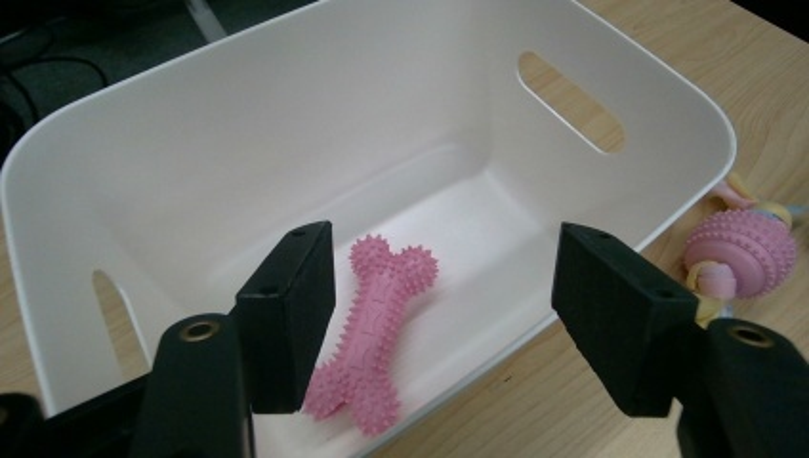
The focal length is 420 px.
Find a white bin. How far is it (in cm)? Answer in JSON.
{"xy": [237, 144], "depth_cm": 23.1}
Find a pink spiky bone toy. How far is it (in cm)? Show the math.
Location: (376, 323)
Endpoints: (350, 409), (400, 251)
Span in pixels = sqrt((400 - 350)^2 + (409 - 251)^2) = 166 px
True span ≈ 9.7 cm
Depth = focal length * true span / span in pixels = 420 * 9.7 / 166 = 24.5 cm
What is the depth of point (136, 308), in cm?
20.0
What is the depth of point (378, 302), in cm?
24.7
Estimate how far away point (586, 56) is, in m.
0.209
